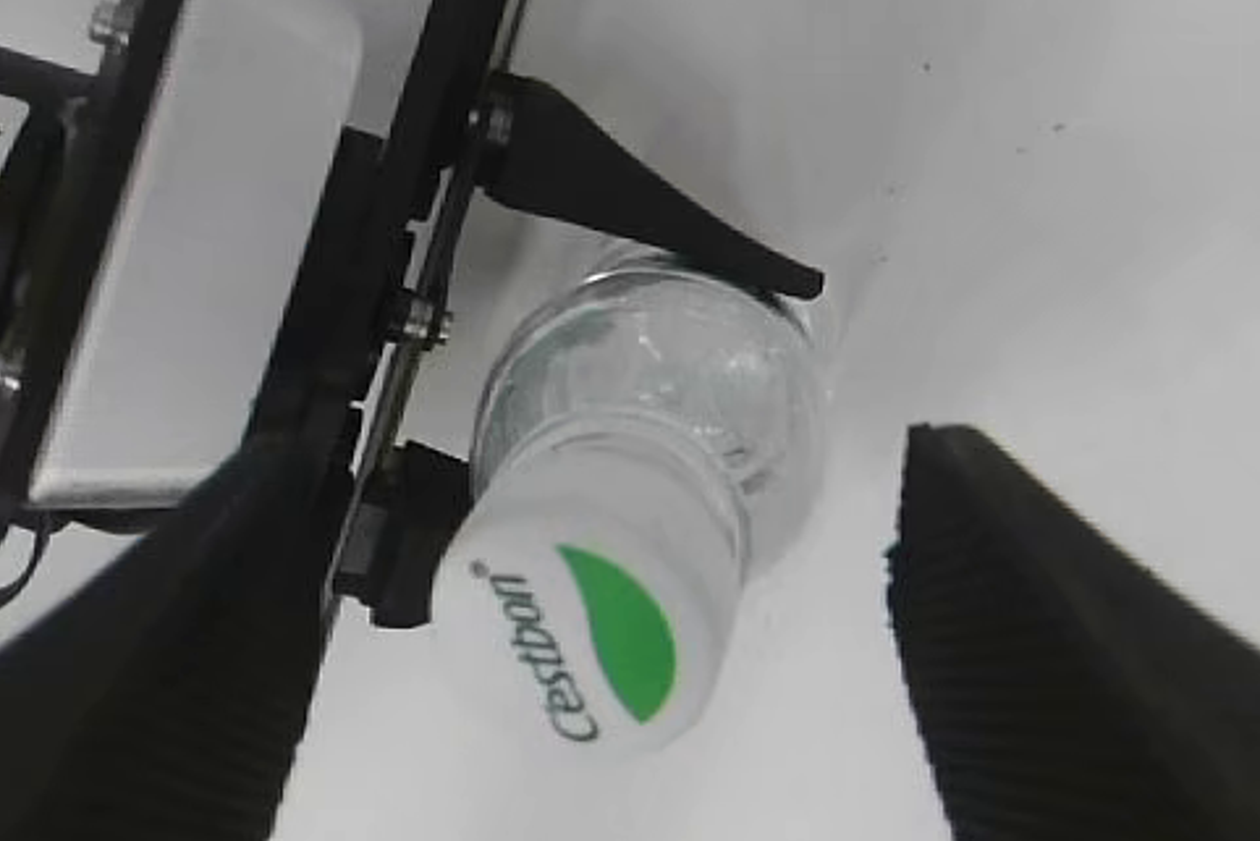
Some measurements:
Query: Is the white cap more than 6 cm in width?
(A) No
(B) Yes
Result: (A)
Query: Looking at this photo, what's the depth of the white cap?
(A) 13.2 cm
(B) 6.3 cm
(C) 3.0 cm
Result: (A)
